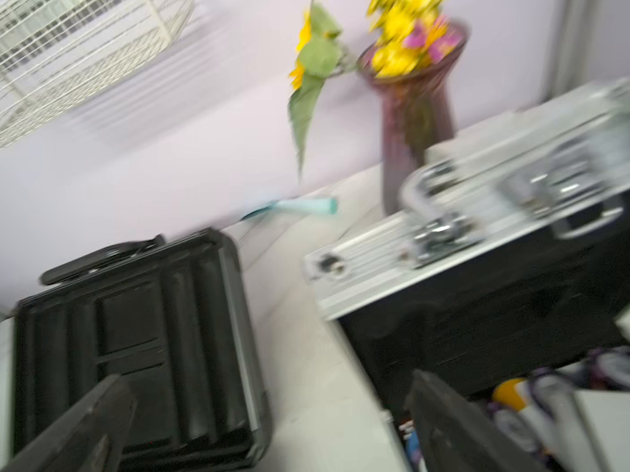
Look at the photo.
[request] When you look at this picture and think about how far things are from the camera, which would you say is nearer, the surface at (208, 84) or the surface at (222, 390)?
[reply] the surface at (222, 390)
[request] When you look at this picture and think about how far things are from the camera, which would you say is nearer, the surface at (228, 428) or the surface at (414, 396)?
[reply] the surface at (414, 396)
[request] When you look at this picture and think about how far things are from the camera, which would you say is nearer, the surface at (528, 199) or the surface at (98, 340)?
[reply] the surface at (528, 199)
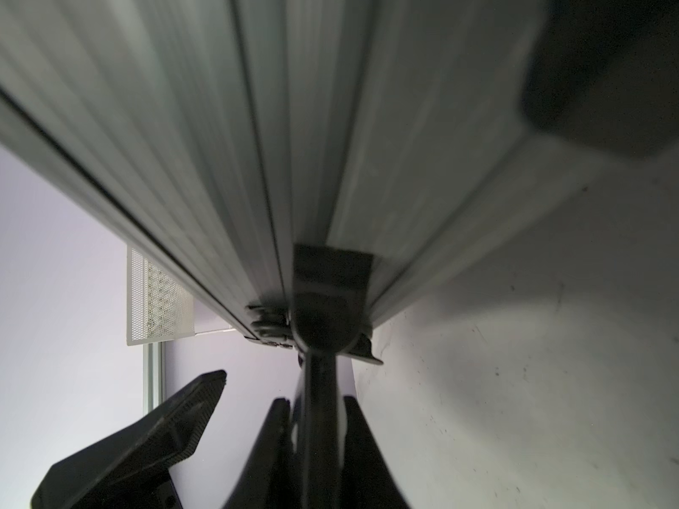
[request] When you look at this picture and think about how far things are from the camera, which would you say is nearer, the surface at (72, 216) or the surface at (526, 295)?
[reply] the surface at (526, 295)
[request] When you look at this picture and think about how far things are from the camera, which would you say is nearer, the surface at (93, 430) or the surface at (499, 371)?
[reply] the surface at (499, 371)
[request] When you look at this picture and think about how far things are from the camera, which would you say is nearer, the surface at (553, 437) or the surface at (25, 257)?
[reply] the surface at (553, 437)
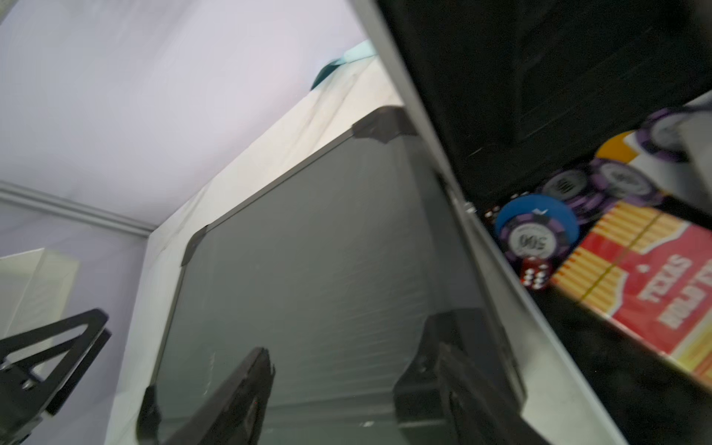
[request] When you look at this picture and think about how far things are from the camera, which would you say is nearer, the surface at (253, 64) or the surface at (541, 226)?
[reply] the surface at (541, 226)
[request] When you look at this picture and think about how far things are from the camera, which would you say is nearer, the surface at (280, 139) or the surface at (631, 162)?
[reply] the surface at (631, 162)
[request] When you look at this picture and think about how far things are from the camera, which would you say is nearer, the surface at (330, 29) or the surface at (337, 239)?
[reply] the surface at (337, 239)
